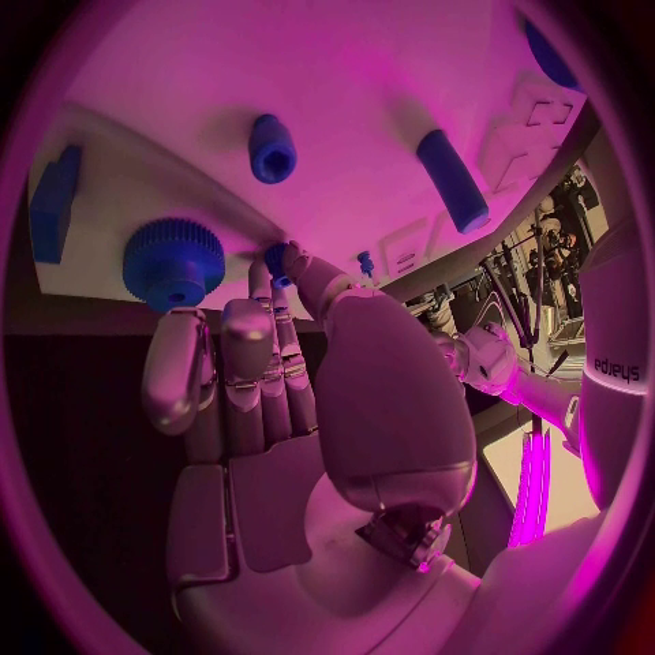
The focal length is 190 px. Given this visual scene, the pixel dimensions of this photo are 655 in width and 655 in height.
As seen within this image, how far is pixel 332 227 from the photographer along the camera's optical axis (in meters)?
0.118

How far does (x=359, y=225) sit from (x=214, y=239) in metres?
0.098

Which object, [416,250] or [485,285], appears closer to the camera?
[416,250]

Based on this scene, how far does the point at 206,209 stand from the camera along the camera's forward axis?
0.072 meters

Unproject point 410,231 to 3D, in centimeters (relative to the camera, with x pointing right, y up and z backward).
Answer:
(8.3, 7.3, -15.4)

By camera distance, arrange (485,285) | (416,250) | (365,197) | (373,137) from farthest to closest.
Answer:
(485,285)
(416,250)
(365,197)
(373,137)

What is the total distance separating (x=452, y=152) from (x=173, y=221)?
0.131m

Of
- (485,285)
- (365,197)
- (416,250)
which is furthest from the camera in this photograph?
(485,285)

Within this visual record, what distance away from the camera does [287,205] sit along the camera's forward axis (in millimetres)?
86

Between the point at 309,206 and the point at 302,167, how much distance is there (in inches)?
1.01

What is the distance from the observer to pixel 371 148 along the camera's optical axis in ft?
0.209

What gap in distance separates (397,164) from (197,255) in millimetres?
111

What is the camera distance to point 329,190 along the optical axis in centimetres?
8.5

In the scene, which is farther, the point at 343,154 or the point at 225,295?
the point at 225,295

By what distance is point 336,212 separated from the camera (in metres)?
0.103

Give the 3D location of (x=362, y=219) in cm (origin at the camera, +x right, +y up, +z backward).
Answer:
(2.8, 6.1, -11.9)

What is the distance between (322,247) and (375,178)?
0.215 ft

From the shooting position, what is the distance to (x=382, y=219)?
128 mm

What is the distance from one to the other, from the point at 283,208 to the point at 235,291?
0.092 metres

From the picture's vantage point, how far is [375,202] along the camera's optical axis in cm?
10.5

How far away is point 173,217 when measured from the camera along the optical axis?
0.066 metres

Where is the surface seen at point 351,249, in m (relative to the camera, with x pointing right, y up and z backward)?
(0.026, 0.057, -0.161)

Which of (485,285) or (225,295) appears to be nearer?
(225,295)
